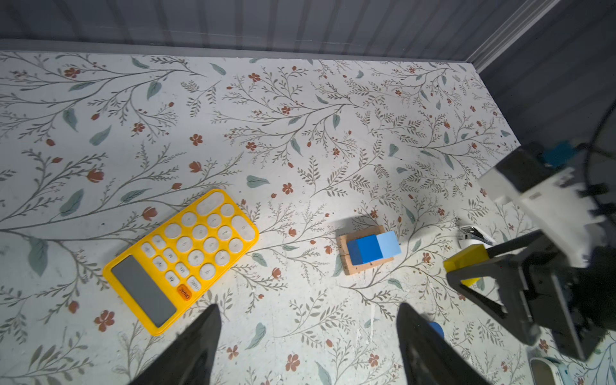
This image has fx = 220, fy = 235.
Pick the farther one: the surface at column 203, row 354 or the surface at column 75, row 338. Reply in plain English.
Farther: the surface at column 75, row 338
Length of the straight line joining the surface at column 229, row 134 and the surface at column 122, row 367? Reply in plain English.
My estimate is 0.272 m.
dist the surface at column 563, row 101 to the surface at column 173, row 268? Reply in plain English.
Around 0.813 m, point to point.
